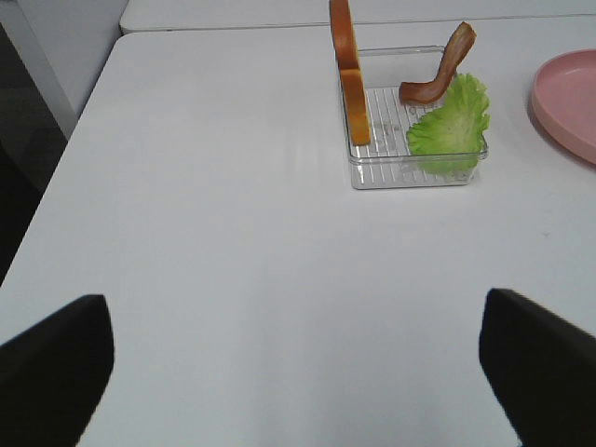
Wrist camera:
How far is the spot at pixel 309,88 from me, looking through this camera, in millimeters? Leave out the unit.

593

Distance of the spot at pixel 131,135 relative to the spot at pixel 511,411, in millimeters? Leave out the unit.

516

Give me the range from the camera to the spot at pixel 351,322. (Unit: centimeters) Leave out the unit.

38.0

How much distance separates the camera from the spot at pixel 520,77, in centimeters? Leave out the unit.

59.1

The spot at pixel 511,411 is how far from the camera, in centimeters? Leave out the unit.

10.8

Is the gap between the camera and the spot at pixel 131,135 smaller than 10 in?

no

